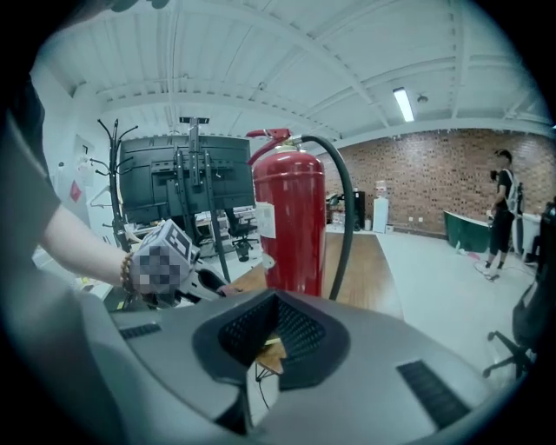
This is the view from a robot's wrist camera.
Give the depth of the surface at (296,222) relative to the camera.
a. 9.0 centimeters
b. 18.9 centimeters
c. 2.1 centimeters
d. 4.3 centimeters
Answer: b. 18.9 centimeters
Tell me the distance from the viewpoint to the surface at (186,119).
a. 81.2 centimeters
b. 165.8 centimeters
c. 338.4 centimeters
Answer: a. 81.2 centimeters
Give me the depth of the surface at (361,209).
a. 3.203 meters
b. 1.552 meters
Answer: a. 3.203 meters
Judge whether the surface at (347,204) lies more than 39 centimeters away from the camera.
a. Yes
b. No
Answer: b. No
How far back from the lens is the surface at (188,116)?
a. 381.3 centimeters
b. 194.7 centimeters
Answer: b. 194.7 centimeters
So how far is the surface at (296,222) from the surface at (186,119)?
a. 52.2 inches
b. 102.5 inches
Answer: a. 52.2 inches
